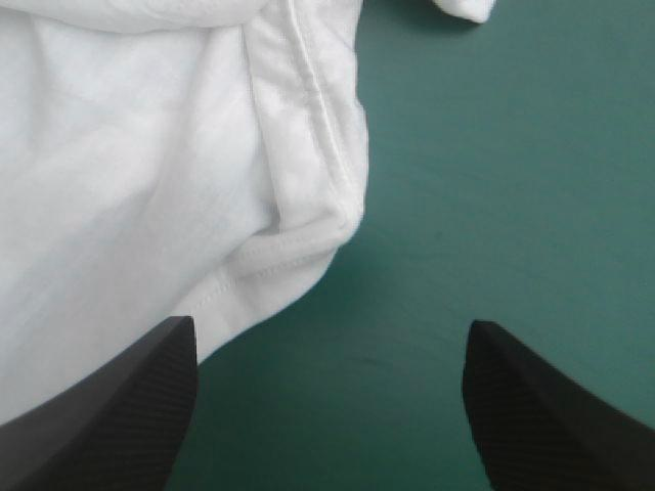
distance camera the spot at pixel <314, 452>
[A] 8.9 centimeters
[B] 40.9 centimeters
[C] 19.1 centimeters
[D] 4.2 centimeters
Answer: [C] 19.1 centimeters
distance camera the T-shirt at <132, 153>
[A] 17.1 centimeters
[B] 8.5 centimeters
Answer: [A] 17.1 centimeters
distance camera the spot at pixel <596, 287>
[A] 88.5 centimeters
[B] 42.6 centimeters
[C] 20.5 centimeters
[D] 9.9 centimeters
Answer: [C] 20.5 centimeters
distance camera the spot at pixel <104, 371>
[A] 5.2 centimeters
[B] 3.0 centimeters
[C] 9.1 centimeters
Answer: [C] 9.1 centimeters
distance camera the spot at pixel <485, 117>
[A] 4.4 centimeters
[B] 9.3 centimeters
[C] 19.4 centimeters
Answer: [C] 19.4 centimeters
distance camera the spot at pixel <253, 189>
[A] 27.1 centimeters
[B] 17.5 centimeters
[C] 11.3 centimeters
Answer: [B] 17.5 centimeters
